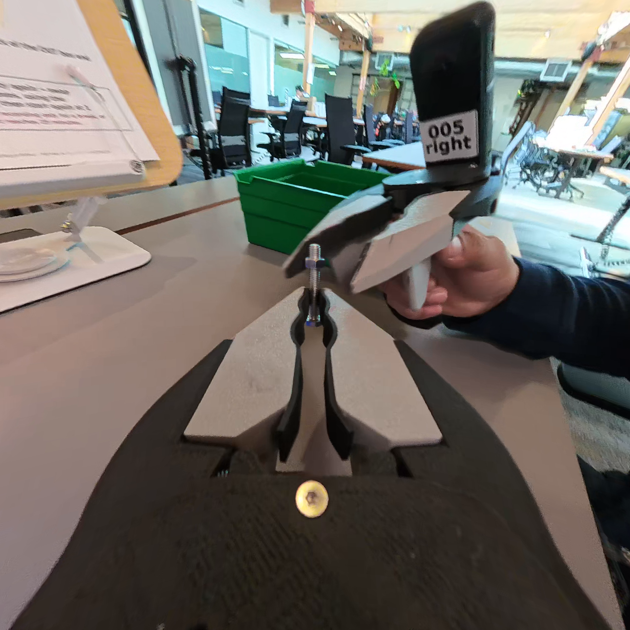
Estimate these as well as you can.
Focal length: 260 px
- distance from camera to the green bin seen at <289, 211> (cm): 35.7
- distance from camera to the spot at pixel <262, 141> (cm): 460.6
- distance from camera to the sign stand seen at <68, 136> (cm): 23.6
